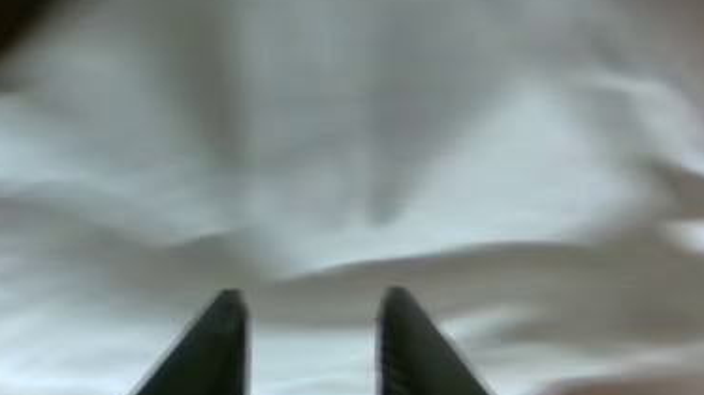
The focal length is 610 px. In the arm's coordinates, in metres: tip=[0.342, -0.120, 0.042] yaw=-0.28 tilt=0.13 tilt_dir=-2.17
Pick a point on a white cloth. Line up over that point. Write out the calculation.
White cloth: at (326, 108)
Spot straight below the gripper: (325, 141)
Offset right in the image ≈ 0.000 m
Offset up in the image ≈ 0.009 m
Image right, in the arm's axes = (cos(yaw), sin(yaw)) = (cos(-0.28), sin(-0.28)) = (0.961, -0.276)
Image up, in the arm's axes = (-sin(yaw), cos(yaw)) = (0.276, 0.961)
Move = offset right × image right + offset up × image up = 0.000 × (0.961, -0.276) + 0.009 × (0.276, 0.961) = (0.002, 0.009) m
Target = tip + move = (0.342, -0.120) + (0.002, 0.009) = (0.344, -0.111) m
Distance to move = √(0.002² + 0.009²) = 0.009 m
Already lined up (within 0.02 m)? 0.009 < 0.02, so yes
